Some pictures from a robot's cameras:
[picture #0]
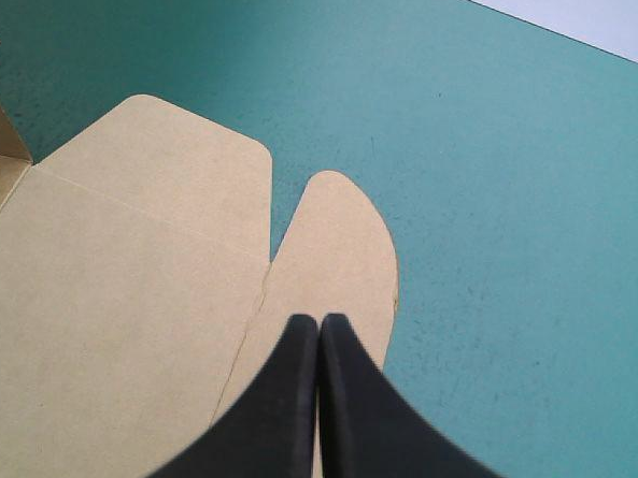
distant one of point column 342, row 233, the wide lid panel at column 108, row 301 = point column 342, row 233
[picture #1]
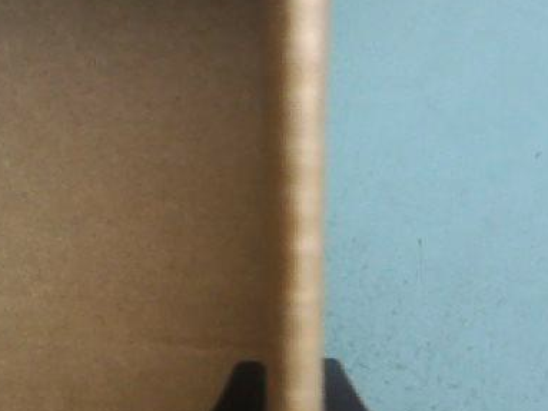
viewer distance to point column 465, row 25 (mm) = 436
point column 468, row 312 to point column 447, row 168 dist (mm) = 84
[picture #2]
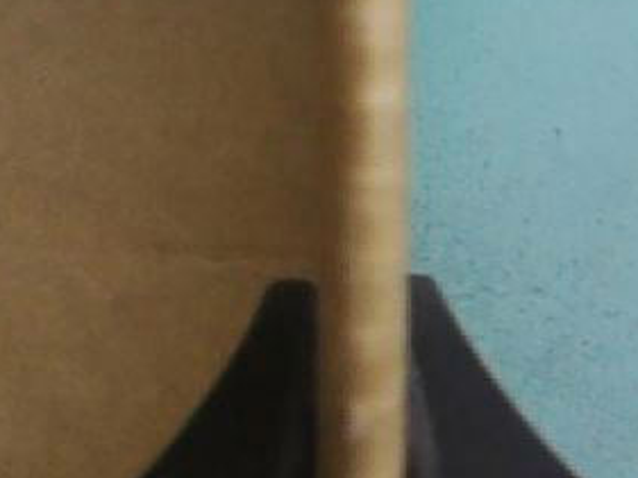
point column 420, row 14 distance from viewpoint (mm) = 497
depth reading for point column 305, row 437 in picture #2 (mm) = 90
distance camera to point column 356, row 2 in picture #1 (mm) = 437
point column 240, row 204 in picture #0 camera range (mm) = 411
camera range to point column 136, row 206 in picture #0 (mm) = 391
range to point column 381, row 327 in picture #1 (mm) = 381
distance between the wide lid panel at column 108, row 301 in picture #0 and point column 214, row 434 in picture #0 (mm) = 310
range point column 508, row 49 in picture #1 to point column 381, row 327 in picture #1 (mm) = 188
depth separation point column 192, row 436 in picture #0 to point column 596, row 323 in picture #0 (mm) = 89
